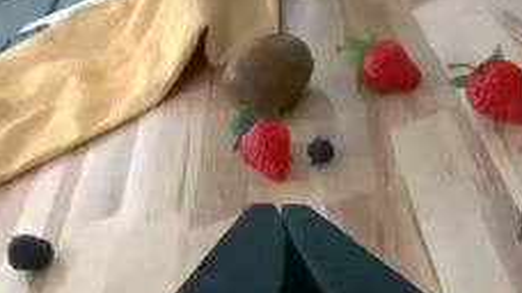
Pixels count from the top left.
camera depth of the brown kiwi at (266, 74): 48.5 cm.
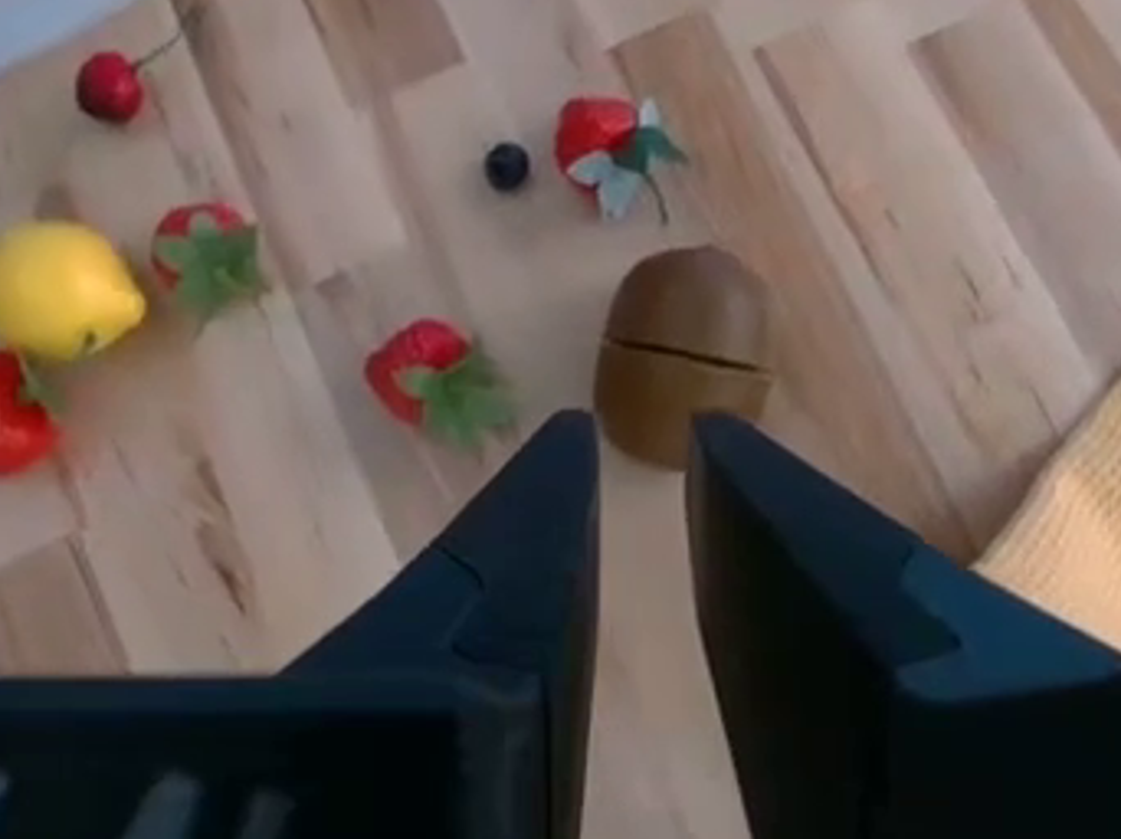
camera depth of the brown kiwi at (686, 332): 29.7 cm.
